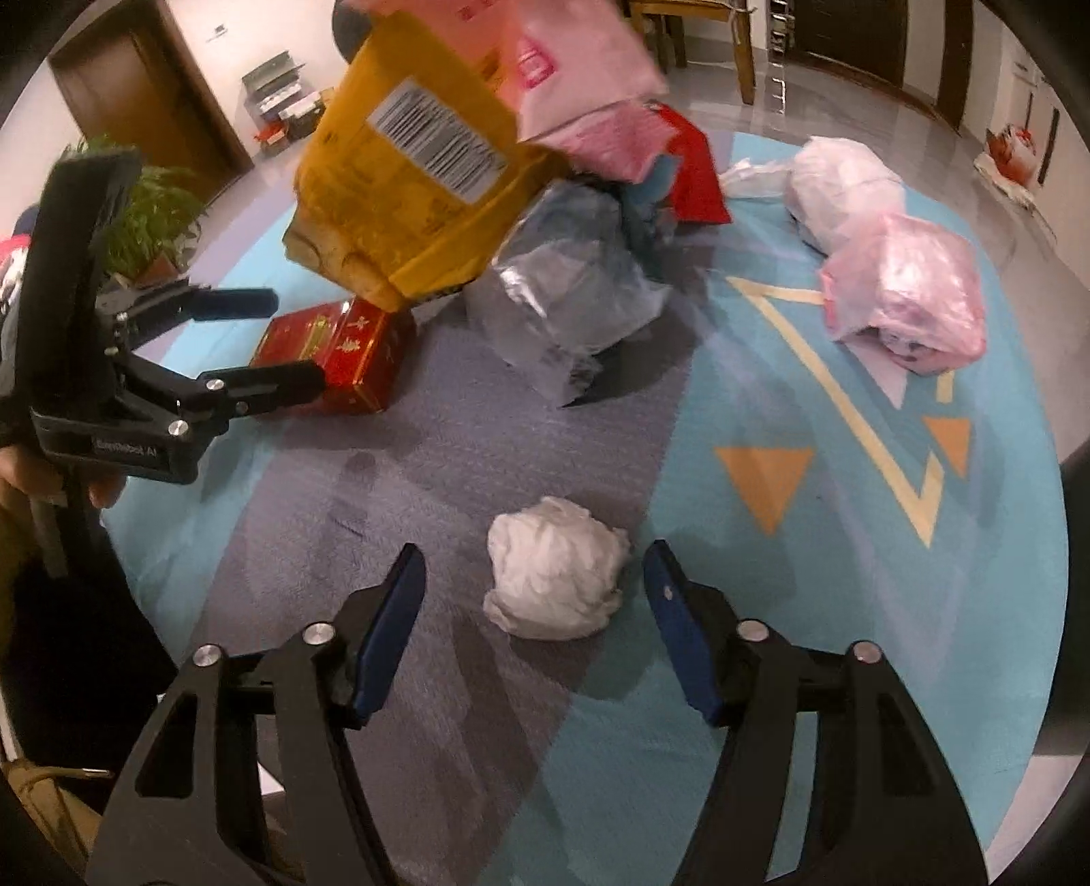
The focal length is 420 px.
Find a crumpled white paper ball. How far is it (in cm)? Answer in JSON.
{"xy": [556, 580], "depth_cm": 10.1}
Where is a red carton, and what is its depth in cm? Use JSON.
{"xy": [348, 355], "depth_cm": 15.4}
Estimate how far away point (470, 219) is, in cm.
11.1
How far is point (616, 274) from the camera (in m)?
0.11
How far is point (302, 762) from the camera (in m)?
0.04
